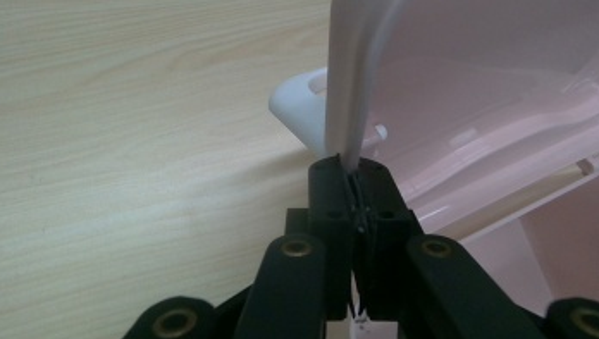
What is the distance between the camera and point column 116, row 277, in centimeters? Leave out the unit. 28.3
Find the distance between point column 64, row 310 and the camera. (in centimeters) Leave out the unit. 27.4
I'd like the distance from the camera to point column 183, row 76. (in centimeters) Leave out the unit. 31.3
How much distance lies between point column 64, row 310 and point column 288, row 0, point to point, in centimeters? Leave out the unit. 30.8
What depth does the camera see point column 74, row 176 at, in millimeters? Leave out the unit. 288
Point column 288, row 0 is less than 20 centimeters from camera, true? No.
